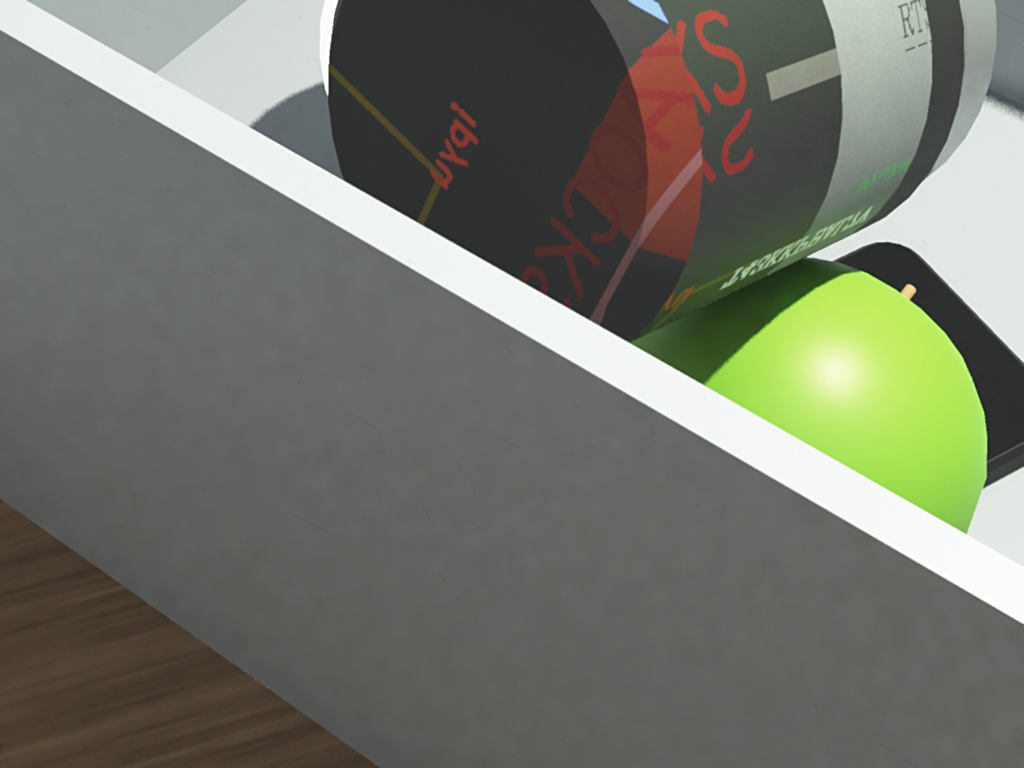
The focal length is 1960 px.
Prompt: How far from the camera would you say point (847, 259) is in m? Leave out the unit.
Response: 0.481

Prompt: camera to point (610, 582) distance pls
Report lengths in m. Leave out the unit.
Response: 0.292

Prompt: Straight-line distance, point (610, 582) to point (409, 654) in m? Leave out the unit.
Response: 0.078

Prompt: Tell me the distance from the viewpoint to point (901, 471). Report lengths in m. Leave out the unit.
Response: 0.363

